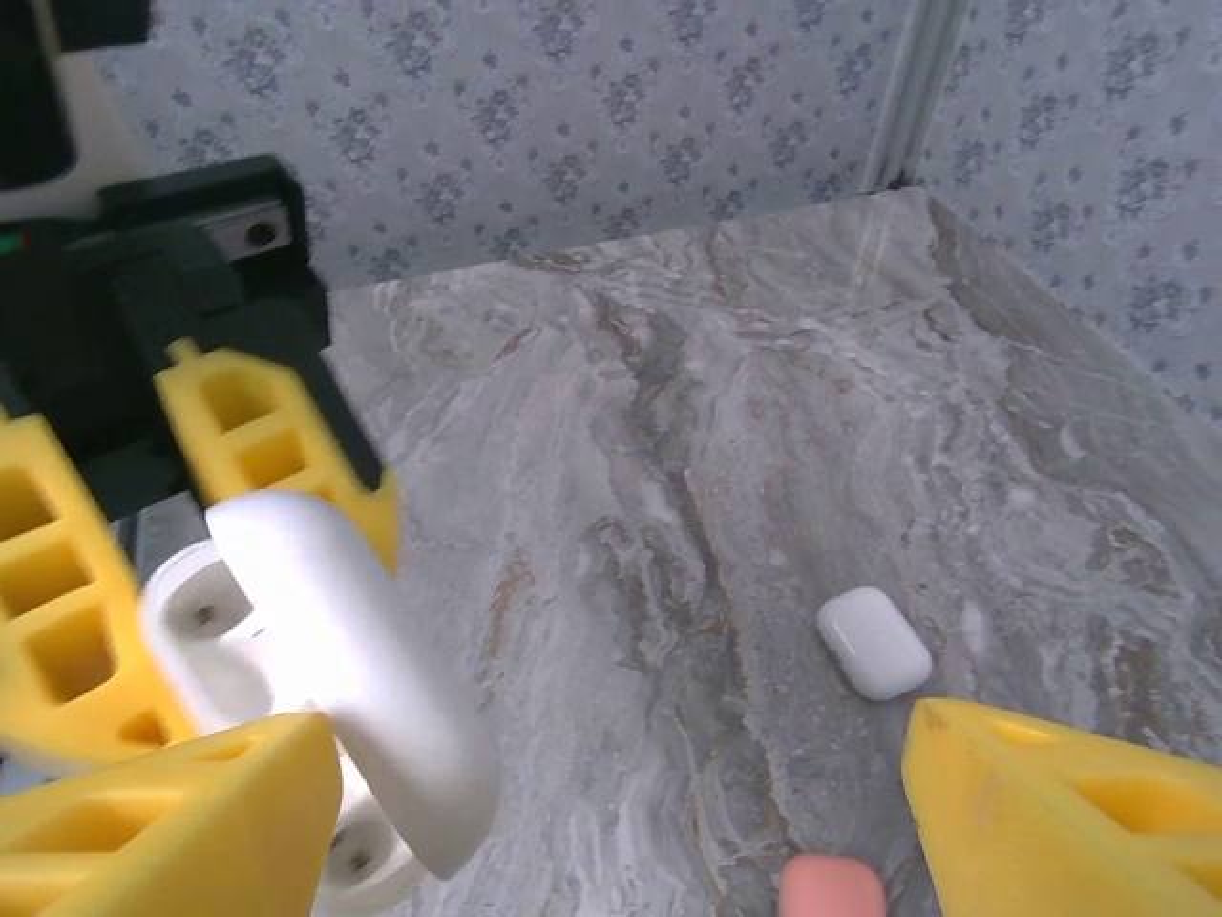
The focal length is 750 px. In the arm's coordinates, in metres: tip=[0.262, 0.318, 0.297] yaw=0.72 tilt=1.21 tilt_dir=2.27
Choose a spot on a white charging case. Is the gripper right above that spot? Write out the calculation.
White charging case: at (277, 616)
Going straight down, the gripper lands: below the image
Gap right in the image ≈ -0.043 m
Gap up in the image ≈ 0.013 m
Image right, in the arm's axes = (cos(yaw), sin(yaw)) = (cos(0.72), sin(0.72)) = (0.752, 0.659)
Image up, in the arm's axes = (-sin(yaw), cos(yaw)) = (-0.659, 0.752)
Move = gap right × image right + gap up × image up = -0.043 × (0.752, 0.659) + 0.013 × (-0.659, 0.752) = (-0.041, -0.019) m
New position = tip + move = (0.262, 0.318) + (-0.041, -0.019) = (0.221, 0.299) m
Length of the move = √((-0.041)² + (-0.019)²) = 0.045 m
Lined up (within 0.02 m)? 0.045 ≥ 0.02, so no
